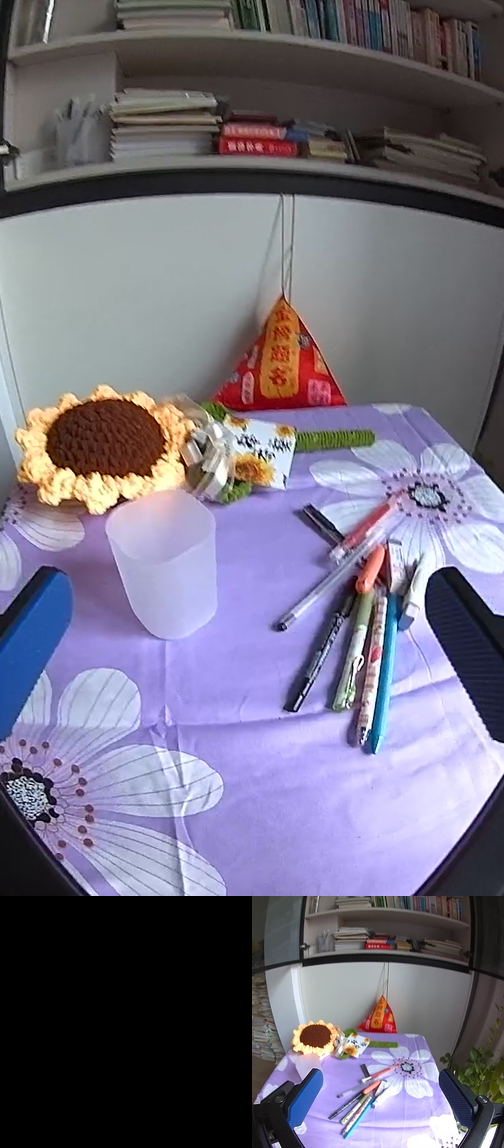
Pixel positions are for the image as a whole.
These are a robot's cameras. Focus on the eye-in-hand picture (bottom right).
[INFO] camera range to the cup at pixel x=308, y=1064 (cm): 32
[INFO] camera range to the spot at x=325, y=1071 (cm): 41
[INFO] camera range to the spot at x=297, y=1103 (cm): 6
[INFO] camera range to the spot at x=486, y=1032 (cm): 63
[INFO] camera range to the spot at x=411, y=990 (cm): 75
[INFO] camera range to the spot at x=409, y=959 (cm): 70
